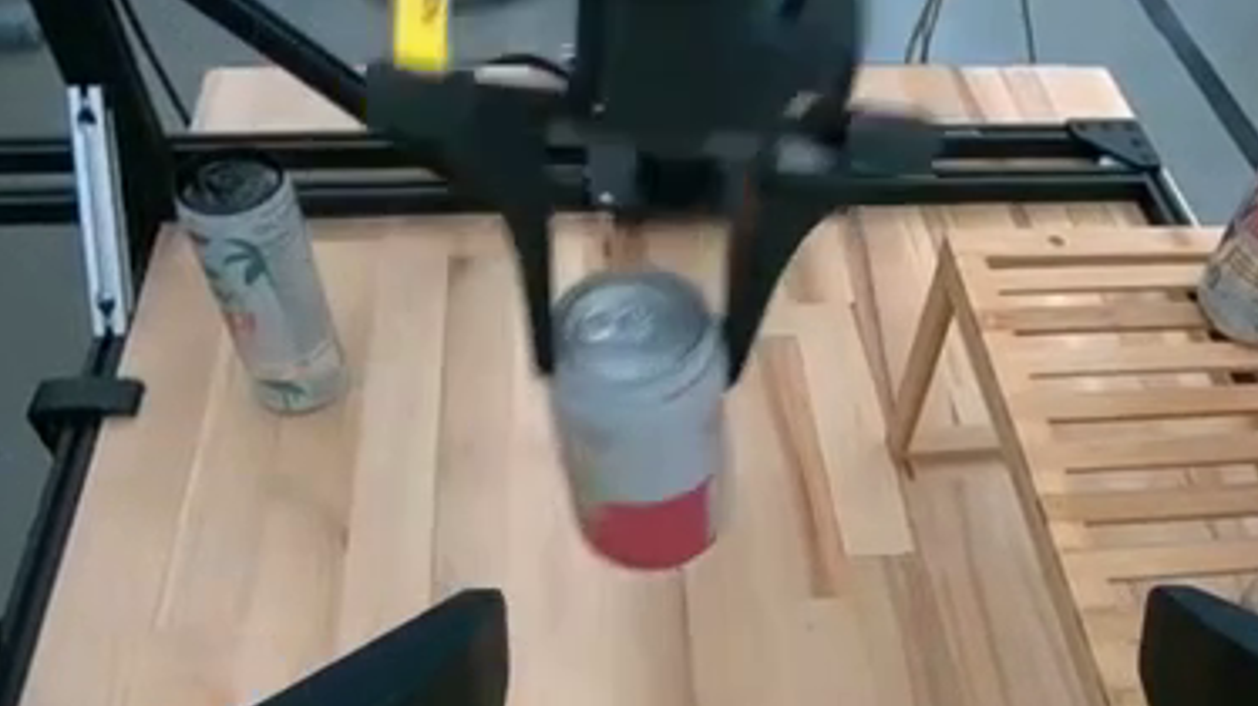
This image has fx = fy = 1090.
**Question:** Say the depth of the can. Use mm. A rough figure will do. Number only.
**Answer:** 374

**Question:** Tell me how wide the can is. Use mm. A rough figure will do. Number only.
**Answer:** 61

